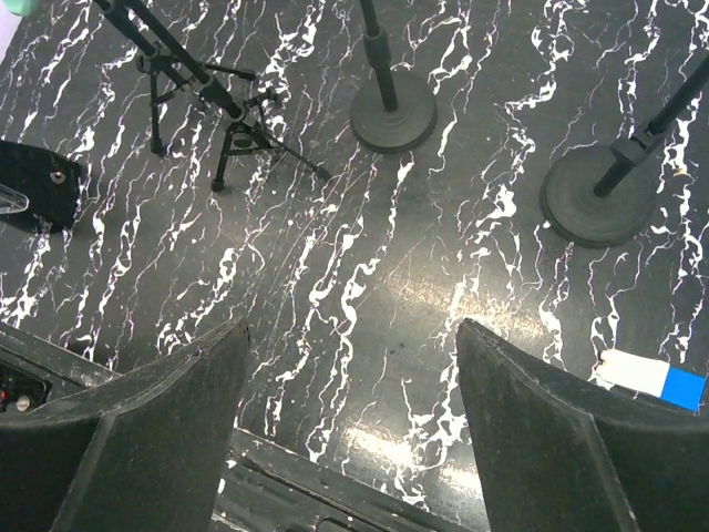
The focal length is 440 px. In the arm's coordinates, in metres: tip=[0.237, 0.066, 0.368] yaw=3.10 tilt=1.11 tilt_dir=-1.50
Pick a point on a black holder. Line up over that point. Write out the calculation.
Black holder: pixel (392, 111)
Going straight down, the gripper lands at: (420, 359)
Gap right in the picture: about -0.024 m
Gap up in the picture: about 0.297 m
Picture right, in the arm's axes = (cos(yaw), sin(yaw)) = (cos(3.10), sin(3.10)) = (-0.999, 0.042)
Picture up, in the arm's axes = (-sin(yaw), cos(yaw)) = (-0.042, -0.999)
Move = gap right * picture right + gap up * picture up = -0.024 * (-0.999, 0.042) + 0.297 * (-0.042, -0.999) = (0.012, -0.298) m
Goal = tip + move = (0.237, 0.066) + (0.012, -0.298) = (0.249, -0.232) m
Length of the move = sqrt(0.012^2 + (-0.298)^2) = 0.298 m
Lined up before the move (within 0.02 m)? 0.298 >= 0.02, so no
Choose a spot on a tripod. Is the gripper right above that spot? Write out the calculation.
Tripod: pixel (247, 137)
Going straight down, the gripper lands at: (420, 359)
Gap right in the picture: about -0.201 m
Gap up in the picture: about 0.266 m
Picture right, in the arm's axes = (cos(yaw), sin(yaw)) = (cos(3.10), sin(3.10)) = (-0.999, 0.042)
Picture up, in the arm's axes = (-sin(yaw), cos(yaw)) = (-0.042, -0.999)
Move = gap right * picture right + gap up * picture up = -0.201 * (-0.999, 0.042) + 0.266 * (-0.042, -0.999) = (0.190, -0.274) m
Goal = tip + move = (0.237, 0.066) + (0.190, -0.274) = (0.427, -0.208) m
Length of the move = sqrt(0.190^2 + (-0.274)^2) = 0.333 m
Lined up (within 0.02 m)? 0.333 >= 0.02, so no
